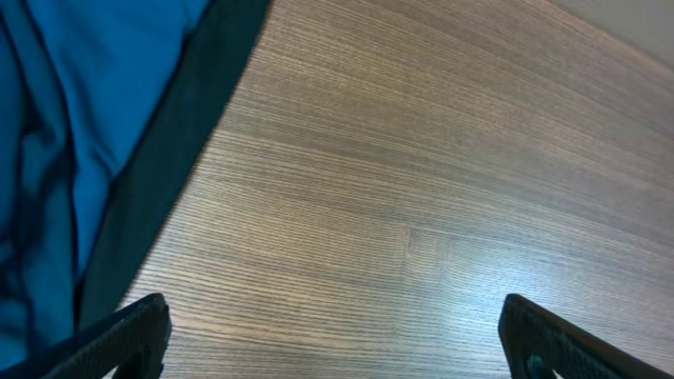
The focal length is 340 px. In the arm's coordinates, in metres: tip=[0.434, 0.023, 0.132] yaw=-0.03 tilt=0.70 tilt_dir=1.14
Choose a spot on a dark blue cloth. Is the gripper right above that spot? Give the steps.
Dark blue cloth: at (90, 52)
Where the gripper would land: (267, 276)
Offset right in the image: about -0.114 m
Offset up in the image: about 0.133 m
Image right, in the arm's axes = (cos(yaw), sin(yaw)) = (cos(-0.03), sin(-0.03)) = (1.000, -0.030)
Image up, in the arm's axes = (-sin(yaw), cos(yaw)) = (0.030, 1.000)
Move = offset right * image right + offset up * image up = -0.114 * (1.000, -0.030) + 0.133 * (0.030, 1.000) = (-0.110, 0.136) m
Goal = tip + move = (0.434, 0.023) + (-0.110, 0.136) = (0.324, 0.159) m
Distance to move = sqrt((-0.110)^2 + 0.136^2) = 0.175 m
Lined up (within 0.02 m)? 0.175 >= 0.02, so no
